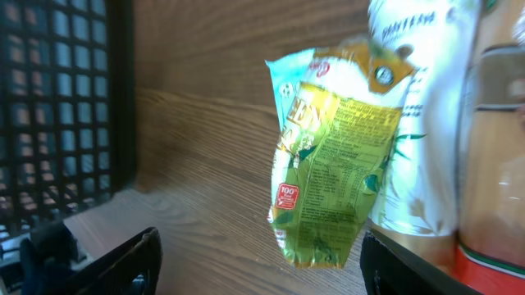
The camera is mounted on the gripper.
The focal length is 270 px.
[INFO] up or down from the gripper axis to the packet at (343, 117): up
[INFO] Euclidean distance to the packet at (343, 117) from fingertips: 0.081 meters
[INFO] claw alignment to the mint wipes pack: 0.022 meters to the right, 0.039 meters up
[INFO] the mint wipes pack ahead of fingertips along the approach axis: 0.150 meters
